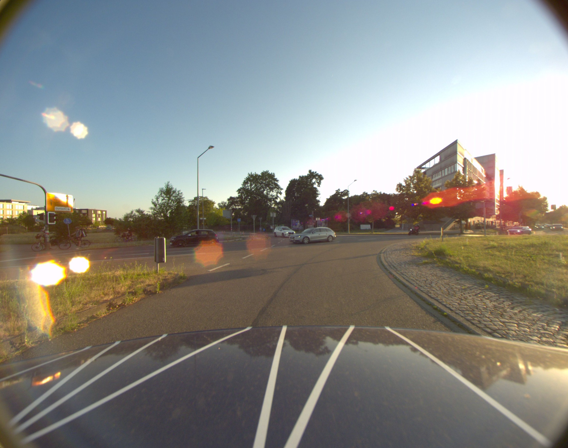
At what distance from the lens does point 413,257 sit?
8899mm

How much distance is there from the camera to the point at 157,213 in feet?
86.2

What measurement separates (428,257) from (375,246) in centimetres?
591

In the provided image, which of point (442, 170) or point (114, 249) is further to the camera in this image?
point (442, 170)

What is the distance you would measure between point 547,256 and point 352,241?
12583 mm

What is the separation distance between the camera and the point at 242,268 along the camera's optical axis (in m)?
8.10

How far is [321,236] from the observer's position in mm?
17779

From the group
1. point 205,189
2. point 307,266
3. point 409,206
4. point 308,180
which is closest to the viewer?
point 307,266

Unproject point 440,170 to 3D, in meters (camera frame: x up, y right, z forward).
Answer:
(20.78, 57.84, 74.31)

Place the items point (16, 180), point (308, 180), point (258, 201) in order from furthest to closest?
point (258, 201) → point (308, 180) → point (16, 180)

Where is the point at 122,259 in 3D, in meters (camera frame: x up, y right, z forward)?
(-1.86, -9.04, 11.11)

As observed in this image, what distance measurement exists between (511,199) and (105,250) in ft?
273

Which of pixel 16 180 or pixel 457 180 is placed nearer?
pixel 16 180

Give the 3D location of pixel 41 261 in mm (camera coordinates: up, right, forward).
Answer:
(-1990, -13833, 11346)

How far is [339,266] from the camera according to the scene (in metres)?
7.93

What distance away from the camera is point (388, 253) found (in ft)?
34.9

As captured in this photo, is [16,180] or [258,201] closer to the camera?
[16,180]

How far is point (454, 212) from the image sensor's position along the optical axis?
134 ft

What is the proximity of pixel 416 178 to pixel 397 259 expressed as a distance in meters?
40.5

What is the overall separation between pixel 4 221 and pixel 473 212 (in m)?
140

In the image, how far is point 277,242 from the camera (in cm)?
2071

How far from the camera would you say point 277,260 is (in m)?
9.53

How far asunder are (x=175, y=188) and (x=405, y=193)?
4342 cm
